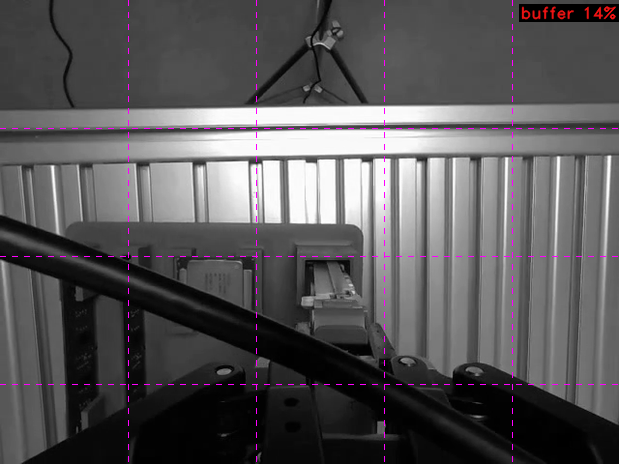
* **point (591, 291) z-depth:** 0.292 meters
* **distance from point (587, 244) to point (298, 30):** 1.010 meters
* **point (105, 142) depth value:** 0.264 meters
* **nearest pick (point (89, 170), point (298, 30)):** point (89, 170)
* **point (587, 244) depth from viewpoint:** 0.289 meters
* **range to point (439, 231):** 0.281 meters
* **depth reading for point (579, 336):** 0.294 meters
